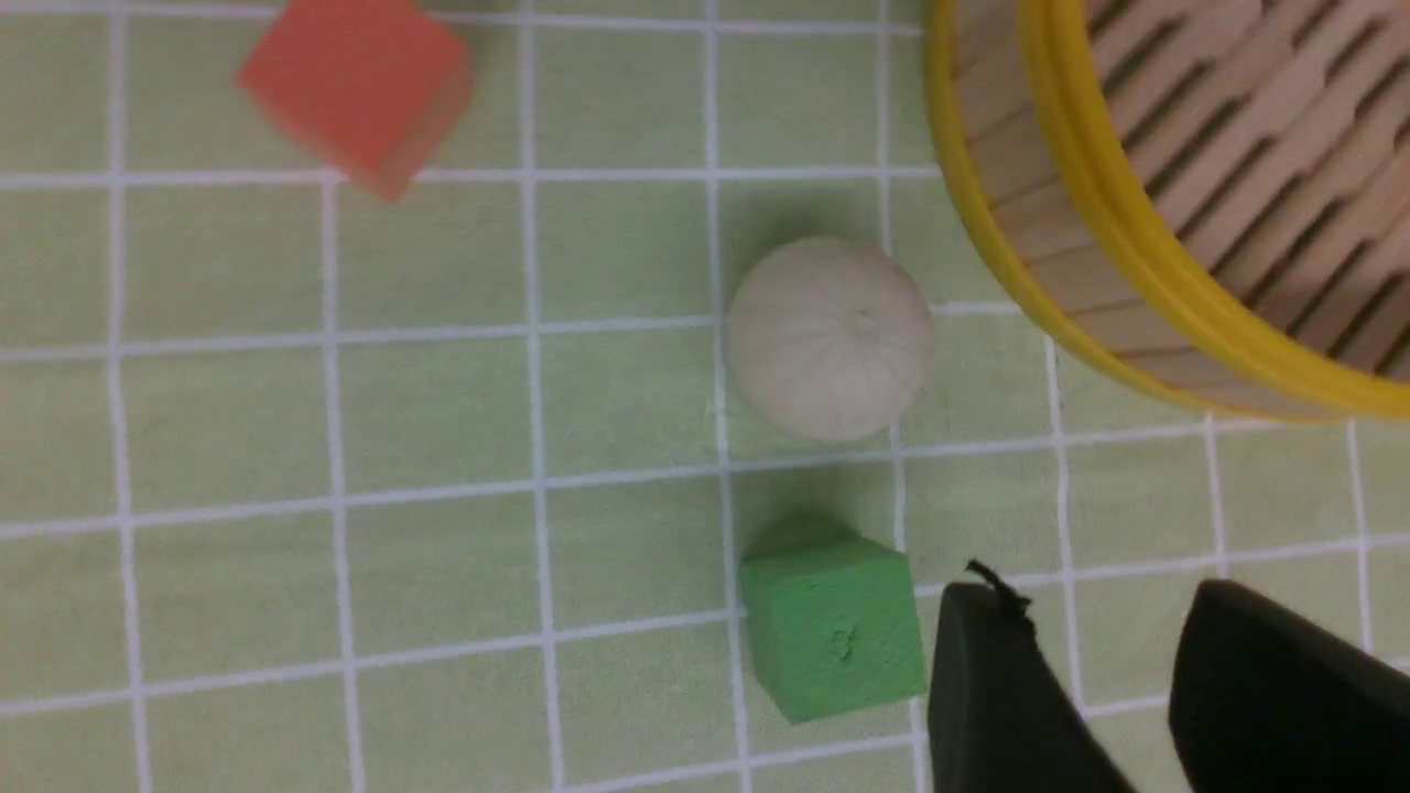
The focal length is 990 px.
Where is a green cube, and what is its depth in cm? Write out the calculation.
Pixel: (830, 593)
Edges: (816, 542), (850, 710)
Apparent size = √((850 - 816)² + (710 - 542)²) = 171 px
True size ≈ 4.5 cm
Distance from the camera = focal length · true size / apparent size = 990 · 4.5 / 171 = 26.1 cm
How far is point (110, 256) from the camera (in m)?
0.240
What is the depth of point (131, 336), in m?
0.240
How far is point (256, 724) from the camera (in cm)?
24.5
